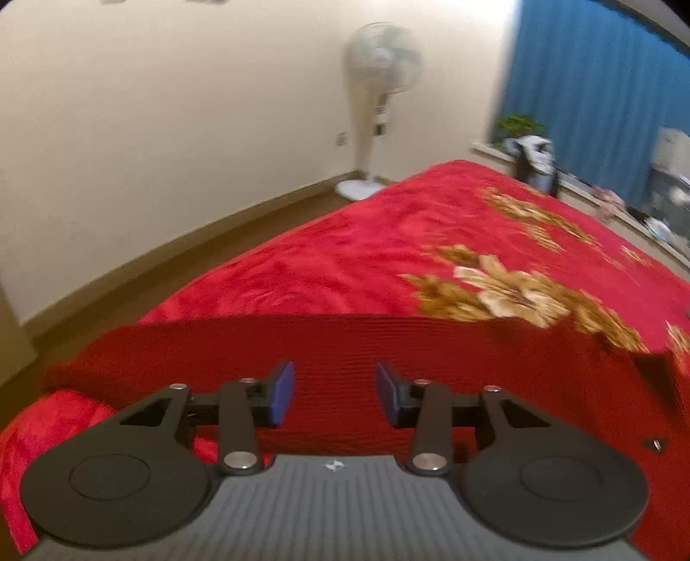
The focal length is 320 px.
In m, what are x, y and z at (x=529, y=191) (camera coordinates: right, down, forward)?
(0.804, -0.411, 1.126)

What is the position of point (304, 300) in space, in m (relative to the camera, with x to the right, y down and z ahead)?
(-0.038, 0.012, 0.369)

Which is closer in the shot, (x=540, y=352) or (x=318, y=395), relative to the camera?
(x=318, y=395)

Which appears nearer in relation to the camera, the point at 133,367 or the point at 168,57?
the point at 133,367

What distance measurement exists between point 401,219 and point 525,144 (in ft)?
4.960

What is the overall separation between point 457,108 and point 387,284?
1.724 metres

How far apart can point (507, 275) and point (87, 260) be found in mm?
1233

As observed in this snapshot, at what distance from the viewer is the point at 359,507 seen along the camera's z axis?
0.048 metres

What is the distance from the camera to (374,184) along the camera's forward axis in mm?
2068

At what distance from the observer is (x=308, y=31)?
1178mm

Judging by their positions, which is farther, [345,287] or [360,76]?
[360,76]

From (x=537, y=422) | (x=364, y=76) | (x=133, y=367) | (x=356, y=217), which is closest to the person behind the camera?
(x=537, y=422)

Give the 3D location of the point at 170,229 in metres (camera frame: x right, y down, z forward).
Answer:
(-0.670, -0.240, 1.151)

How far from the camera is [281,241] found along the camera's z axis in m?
0.487

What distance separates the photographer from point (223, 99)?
1055mm

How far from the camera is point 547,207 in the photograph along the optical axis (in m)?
0.989

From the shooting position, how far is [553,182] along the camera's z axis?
149.3 cm

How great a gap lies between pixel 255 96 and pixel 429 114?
1.068 meters

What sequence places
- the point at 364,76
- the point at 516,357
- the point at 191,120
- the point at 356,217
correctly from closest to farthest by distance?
the point at 516,357 → the point at 356,217 → the point at 191,120 → the point at 364,76

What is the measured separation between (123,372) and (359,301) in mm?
271

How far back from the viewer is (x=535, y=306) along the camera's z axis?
0.451 meters

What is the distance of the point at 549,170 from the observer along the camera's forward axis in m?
1.475

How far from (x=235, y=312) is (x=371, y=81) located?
5.733 ft
